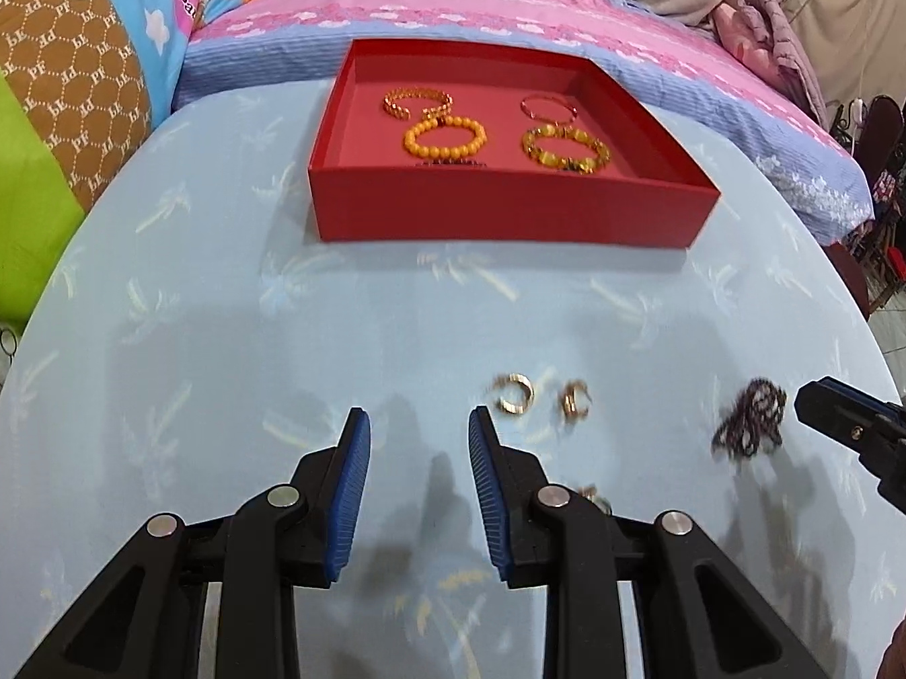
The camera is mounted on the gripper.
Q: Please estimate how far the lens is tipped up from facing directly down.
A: 34°
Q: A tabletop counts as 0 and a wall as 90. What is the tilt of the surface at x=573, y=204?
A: 88°
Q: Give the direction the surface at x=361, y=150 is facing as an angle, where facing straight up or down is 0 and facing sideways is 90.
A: 1°
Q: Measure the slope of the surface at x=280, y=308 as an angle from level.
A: 0°
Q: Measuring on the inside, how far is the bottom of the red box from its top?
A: 2 in
